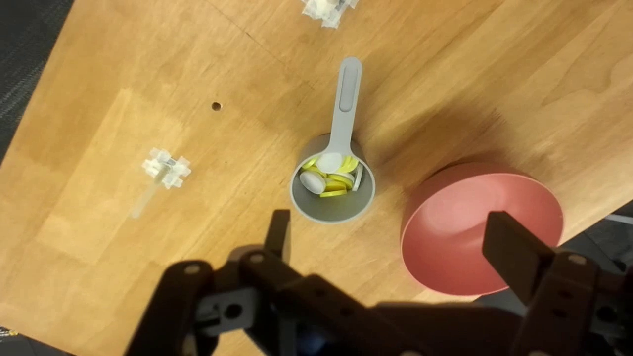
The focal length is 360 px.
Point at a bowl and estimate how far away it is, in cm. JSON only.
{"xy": [455, 247], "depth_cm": 46.1}
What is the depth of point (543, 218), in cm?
39.0
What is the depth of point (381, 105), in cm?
37.7
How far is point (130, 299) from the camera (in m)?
0.533
